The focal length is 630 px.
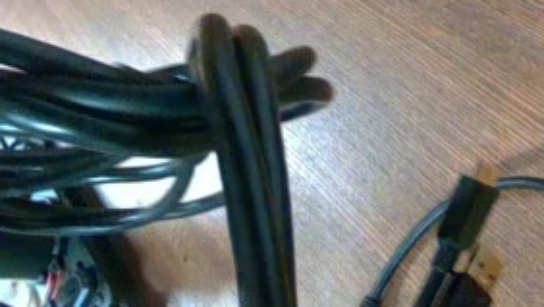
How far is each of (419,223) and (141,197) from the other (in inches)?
9.40

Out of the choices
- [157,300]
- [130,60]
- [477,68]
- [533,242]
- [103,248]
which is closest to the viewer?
[533,242]

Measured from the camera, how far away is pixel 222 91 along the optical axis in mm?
79

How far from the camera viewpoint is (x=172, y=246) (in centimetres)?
45.2

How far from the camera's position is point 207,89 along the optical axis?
0.264 ft

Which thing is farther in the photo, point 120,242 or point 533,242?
point 120,242

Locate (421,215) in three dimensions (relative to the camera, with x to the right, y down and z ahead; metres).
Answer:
(0.078, 0.032, 0.324)

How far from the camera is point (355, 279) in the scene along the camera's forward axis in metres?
0.344

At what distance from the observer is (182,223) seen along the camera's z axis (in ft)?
1.471

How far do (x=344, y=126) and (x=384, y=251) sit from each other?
0.078 meters

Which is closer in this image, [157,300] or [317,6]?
[317,6]

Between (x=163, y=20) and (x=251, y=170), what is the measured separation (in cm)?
45.0

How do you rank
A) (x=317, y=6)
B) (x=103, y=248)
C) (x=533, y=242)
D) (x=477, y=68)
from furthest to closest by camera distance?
(x=103, y=248) → (x=317, y=6) → (x=477, y=68) → (x=533, y=242)

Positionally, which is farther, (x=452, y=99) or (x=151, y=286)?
(x=151, y=286)

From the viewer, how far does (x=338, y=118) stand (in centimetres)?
37.1

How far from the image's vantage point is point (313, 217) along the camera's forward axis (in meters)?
0.371

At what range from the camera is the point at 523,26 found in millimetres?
304

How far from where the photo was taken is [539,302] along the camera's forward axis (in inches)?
10.94

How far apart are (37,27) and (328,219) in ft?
1.406

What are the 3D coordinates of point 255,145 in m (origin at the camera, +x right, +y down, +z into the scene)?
(-0.002, -0.001, 0.078)

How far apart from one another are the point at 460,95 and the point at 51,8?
463 millimetres

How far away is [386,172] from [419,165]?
0.066ft

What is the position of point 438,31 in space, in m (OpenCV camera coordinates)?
(0.090, -0.065, 0.335)
